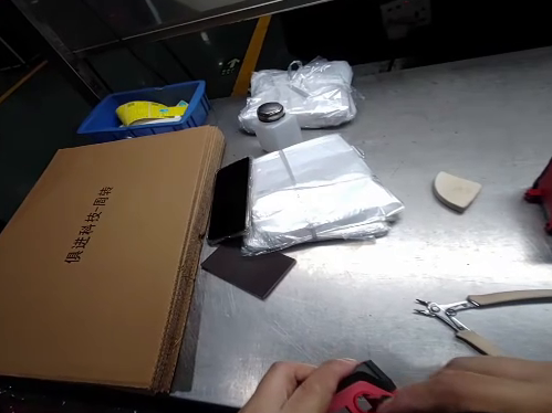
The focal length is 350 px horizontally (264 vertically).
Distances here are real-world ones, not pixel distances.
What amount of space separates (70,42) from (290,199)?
589 millimetres

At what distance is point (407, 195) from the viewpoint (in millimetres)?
482

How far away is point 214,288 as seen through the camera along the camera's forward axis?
43.0 centimetres

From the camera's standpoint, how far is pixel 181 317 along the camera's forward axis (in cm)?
39.8

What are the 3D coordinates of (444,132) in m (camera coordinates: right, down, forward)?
(0.237, -0.142, 0.544)

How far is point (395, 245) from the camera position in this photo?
0.432 m

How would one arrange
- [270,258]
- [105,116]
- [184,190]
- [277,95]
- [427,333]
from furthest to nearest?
[105,116] > [277,95] > [184,190] > [270,258] > [427,333]

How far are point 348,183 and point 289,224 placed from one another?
0.104 m

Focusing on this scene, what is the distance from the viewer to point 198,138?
1.834 feet

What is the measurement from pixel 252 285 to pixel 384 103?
0.458 metres

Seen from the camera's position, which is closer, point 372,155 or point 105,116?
point 372,155

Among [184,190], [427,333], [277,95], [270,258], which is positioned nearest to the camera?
[427,333]

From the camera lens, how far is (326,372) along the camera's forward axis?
0.230 meters

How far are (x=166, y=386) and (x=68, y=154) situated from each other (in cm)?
53.2

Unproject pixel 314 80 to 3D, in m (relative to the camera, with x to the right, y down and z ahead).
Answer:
(0.064, -0.287, 0.608)

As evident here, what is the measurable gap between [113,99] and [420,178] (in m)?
0.653

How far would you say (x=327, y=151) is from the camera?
1.674 feet

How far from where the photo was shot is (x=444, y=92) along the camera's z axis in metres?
0.604

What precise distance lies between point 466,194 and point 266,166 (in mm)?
249

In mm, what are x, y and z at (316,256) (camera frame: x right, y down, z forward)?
(46, 79, 435)

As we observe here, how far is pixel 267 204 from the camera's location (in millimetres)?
462

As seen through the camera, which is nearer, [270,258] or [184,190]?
[270,258]
